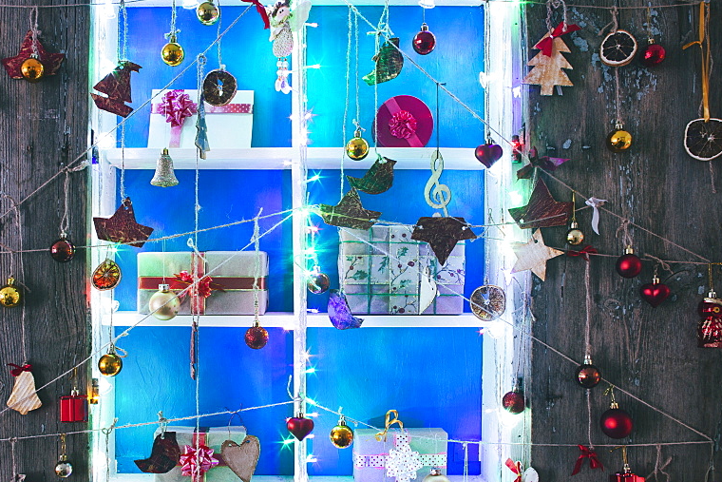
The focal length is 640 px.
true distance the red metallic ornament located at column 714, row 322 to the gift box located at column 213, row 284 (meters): 0.799
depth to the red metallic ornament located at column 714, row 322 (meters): 0.992
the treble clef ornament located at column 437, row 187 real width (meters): 0.044
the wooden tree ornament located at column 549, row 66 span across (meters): 0.065
